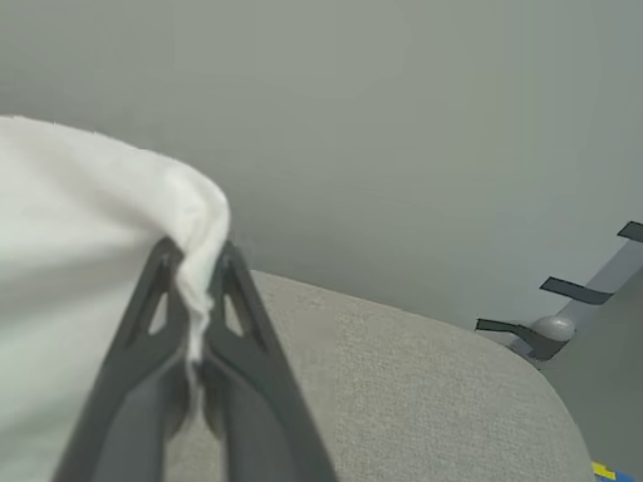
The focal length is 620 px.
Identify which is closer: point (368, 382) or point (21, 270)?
point (21, 270)

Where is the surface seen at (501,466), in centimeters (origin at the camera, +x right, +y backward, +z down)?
(11.1, -43.9, 14.3)

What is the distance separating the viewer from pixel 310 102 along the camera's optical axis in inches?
22.05

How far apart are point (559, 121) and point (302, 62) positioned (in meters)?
0.21

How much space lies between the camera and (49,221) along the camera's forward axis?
4.52 inches

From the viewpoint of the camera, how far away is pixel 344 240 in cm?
67.8

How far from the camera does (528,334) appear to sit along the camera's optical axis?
0.75m

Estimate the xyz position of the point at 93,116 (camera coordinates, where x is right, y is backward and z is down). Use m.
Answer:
(-0.226, -0.584, -0.125)

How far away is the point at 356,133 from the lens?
1.906 feet

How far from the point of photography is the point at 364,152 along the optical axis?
595mm

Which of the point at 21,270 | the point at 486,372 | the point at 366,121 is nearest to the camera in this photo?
the point at 21,270

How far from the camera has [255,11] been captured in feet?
1.64

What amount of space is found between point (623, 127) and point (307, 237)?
0.30 m

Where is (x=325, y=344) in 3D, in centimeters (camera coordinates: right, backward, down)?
(0.1, -45.4, 7.3)

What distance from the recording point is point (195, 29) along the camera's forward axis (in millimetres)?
514

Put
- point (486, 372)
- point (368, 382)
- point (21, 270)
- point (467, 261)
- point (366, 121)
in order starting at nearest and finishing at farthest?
point (21, 270) → point (368, 382) → point (486, 372) → point (366, 121) → point (467, 261)

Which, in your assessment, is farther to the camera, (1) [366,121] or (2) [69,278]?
(1) [366,121]

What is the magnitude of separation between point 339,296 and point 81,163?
1.287 ft

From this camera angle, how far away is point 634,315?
1.26m

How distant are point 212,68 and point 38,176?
448 millimetres

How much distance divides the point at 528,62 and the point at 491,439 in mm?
283

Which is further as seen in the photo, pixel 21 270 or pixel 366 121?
pixel 366 121

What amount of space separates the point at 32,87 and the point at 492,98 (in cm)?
42.7
